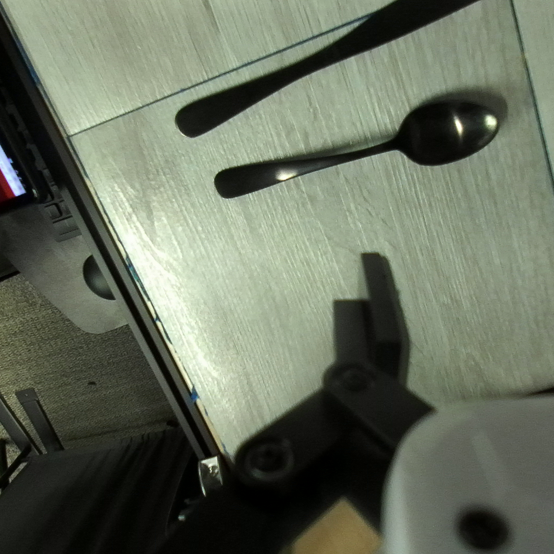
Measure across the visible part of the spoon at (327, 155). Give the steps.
Physical size ≈ 19.7 cm
Edges: (214, 178), (498, 121)
Apparent size = √((498 - 214)² + (178 - 121)²) = 290 px
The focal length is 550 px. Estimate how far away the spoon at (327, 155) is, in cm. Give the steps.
Depth = focal length · physical size / apparent size = 550 · 19.7 / 290 = 37.4 cm
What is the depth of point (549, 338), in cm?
43.0
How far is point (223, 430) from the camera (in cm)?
46.6
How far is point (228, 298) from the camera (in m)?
0.425
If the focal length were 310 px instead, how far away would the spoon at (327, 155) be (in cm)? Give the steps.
Depth = focal length · physical size / apparent size = 310 · 19.7 / 290 = 21.1 cm
